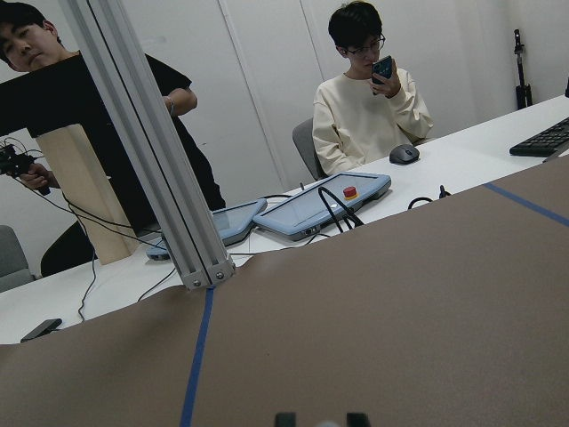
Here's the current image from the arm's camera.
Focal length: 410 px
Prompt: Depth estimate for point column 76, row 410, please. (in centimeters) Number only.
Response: 40.0

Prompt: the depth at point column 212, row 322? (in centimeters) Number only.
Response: 47.1

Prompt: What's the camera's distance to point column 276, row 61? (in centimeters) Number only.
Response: 238.5

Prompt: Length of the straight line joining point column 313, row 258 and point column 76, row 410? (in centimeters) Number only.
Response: 30.8

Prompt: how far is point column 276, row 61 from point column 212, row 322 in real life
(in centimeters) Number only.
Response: 216.0

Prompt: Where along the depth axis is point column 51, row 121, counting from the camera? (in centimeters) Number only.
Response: 111.8

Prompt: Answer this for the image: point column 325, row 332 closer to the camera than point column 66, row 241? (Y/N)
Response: Y

